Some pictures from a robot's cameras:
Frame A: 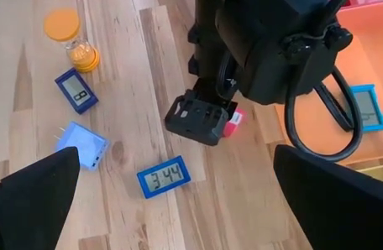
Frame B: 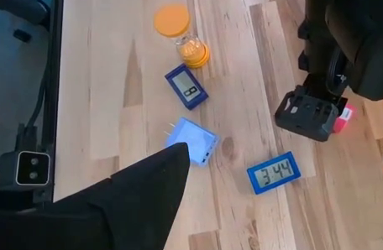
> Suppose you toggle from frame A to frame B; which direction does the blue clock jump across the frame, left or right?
right
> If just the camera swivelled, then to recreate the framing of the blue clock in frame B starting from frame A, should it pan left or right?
left
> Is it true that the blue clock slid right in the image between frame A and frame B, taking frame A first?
yes
